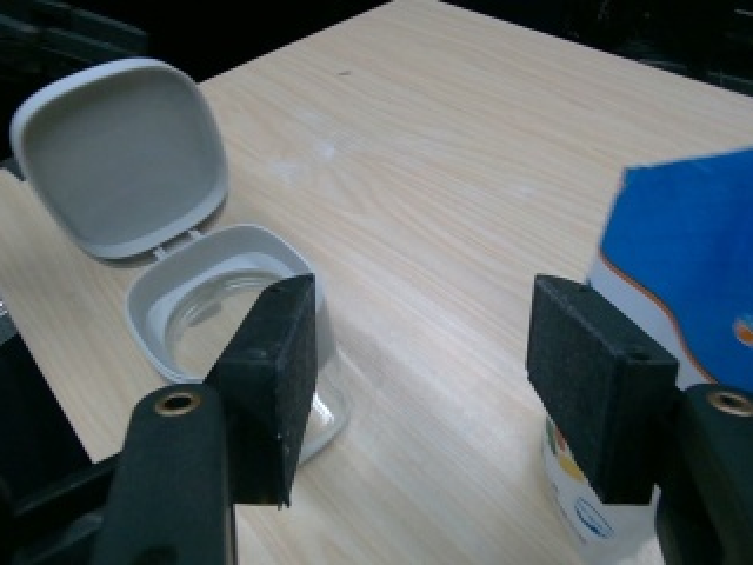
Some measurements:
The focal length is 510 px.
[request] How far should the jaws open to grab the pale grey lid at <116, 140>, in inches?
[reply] 2.9 in.
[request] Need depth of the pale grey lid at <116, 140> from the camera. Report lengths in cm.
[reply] 20.3 cm.
